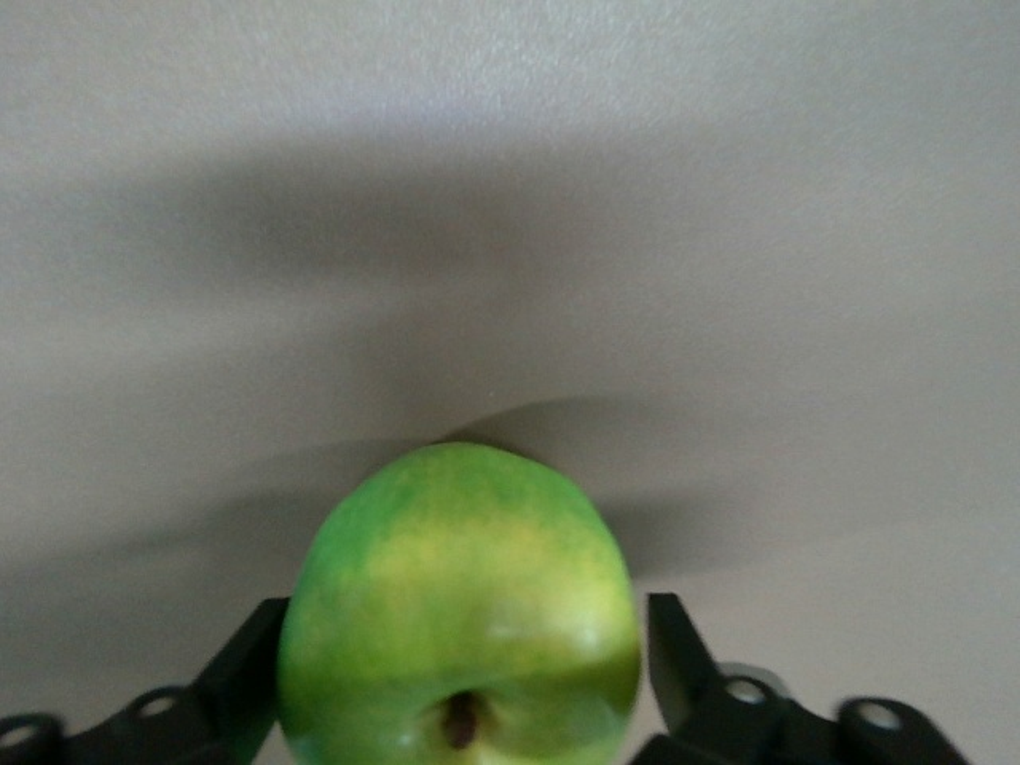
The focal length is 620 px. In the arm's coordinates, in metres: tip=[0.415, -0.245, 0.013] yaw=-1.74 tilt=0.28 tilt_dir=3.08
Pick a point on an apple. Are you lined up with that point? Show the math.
Apple: at (462, 628)
Going straight down, the gripper lands at: (473, 569)
Gap right in the image ≈ 0.000 m
Gap up in the image ≈ 0.037 m, ignoring height (the point only appears below the landing spot because of the viewpoint)
Image right, in the arm's axes = (cos(yaw), sin(yaw)) = (cos(-1.74), sin(-1.74)) = (-0.168, -0.986)
Image up, in the arm's axes = (-sin(yaw), cos(yaw)) = (0.986, -0.168)
Move = gap right × image right + gap up × image up = 0.000 × (-0.168, -0.986) + 0.037 × (0.986, -0.168) = (0.036, -0.006) m
New position = tip + move = (0.415, -0.245) + (0.036, -0.006) = (0.451, -0.251) m
Length of the move = √(0.036² + (-0.006)²) = 0.036 m
Lined up (within 0.02 m)? 0.036 ≥ 0.02, so no
